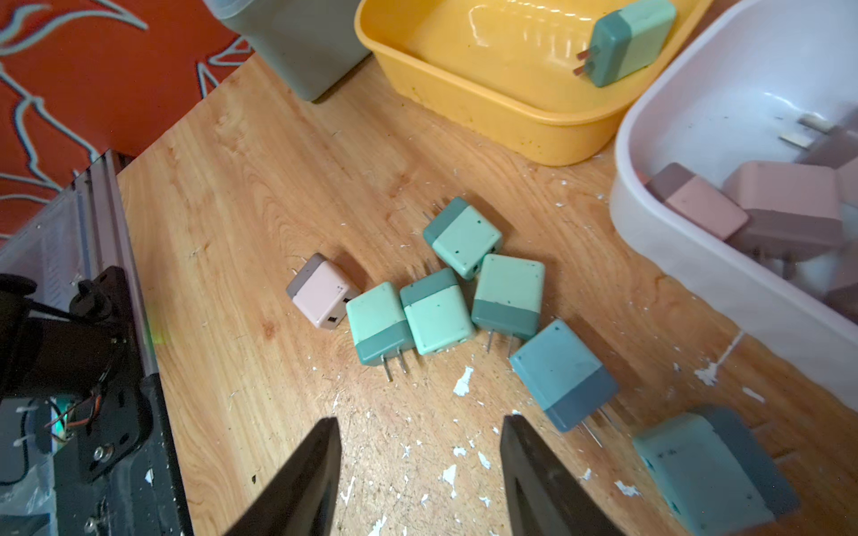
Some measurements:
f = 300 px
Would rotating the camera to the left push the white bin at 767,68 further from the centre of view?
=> Yes.
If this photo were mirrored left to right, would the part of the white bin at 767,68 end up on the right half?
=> No.
